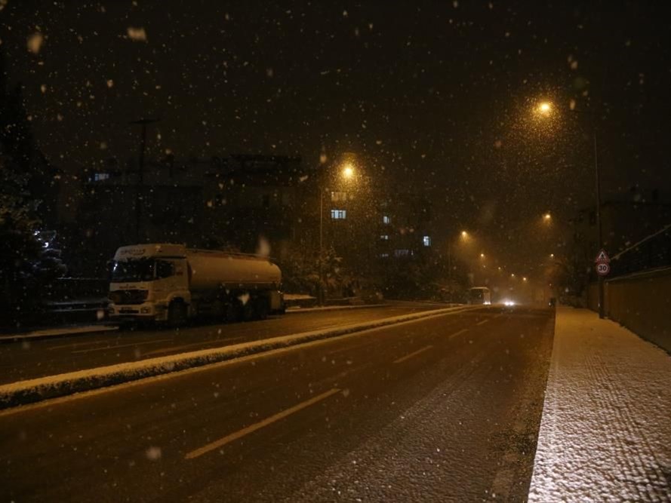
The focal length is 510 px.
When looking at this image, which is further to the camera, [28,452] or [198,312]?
[198,312]

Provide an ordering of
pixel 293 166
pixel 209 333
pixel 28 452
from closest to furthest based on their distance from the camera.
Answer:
pixel 28 452 < pixel 209 333 < pixel 293 166

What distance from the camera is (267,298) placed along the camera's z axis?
29298 millimetres

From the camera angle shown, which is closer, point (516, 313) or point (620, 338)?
point (620, 338)

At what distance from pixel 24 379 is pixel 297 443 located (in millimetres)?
6681

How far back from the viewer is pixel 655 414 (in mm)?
6047

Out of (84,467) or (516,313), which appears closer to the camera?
(84,467)

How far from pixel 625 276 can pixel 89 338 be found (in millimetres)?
20320

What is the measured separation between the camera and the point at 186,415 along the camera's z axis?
677 centimetres

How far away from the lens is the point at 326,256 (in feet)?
153

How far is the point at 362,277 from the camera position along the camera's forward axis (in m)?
58.6

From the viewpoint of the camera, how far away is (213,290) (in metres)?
24.5

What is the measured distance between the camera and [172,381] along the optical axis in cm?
936

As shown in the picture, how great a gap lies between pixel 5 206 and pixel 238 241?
34.2 metres

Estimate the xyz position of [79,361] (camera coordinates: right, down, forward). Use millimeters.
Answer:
(-5989, 2579, 11924)

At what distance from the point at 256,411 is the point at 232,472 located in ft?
7.75

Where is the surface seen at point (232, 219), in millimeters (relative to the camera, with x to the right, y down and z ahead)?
(-11284, -3458, 55437)

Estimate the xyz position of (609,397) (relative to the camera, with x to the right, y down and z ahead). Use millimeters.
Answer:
(3804, 2034, 7016)

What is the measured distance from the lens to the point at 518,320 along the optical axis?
2736 centimetres

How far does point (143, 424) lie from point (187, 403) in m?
1.14

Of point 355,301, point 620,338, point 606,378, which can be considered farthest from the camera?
point 355,301

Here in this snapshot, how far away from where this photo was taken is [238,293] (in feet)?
86.6

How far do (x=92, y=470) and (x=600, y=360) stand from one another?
9.65 meters
